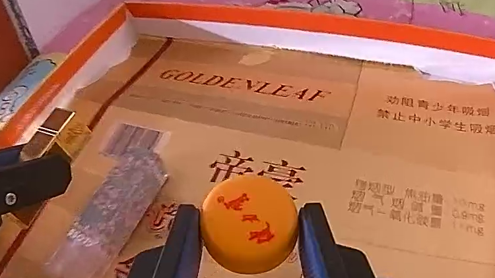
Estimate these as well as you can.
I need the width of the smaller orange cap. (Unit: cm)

2.8 centimeters

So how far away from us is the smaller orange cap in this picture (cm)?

11.0 centimeters

